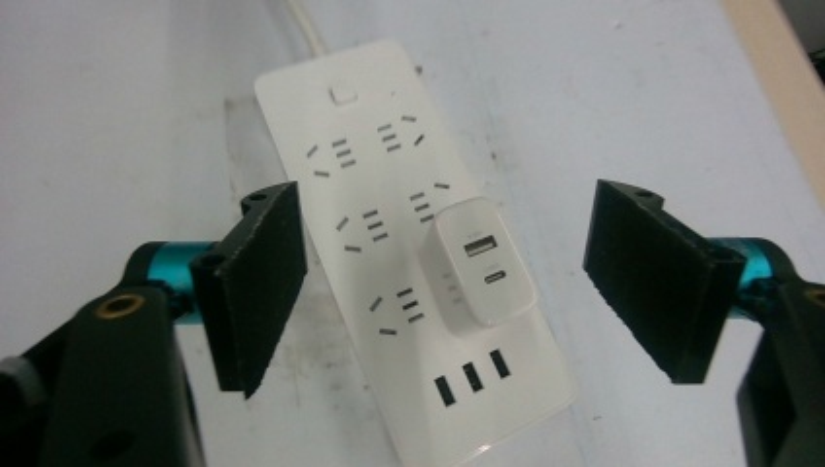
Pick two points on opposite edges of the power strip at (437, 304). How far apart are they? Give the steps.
Actual size ≈ 21.0 cm
Edge pixels: (336, 54), (493, 440)
Size in pixels = √((493 − 336)² + (440 − 54)²) = 417 px
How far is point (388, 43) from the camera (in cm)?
24.0
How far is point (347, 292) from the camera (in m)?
0.195
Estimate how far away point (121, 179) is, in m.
0.231
